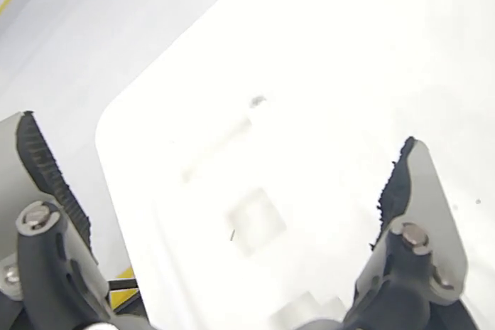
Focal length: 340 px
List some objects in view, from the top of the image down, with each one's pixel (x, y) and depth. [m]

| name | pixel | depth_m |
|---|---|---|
| silver metal part | [428, 208] | 0.095 |
| silver metal part | [38, 217] | 0.085 |

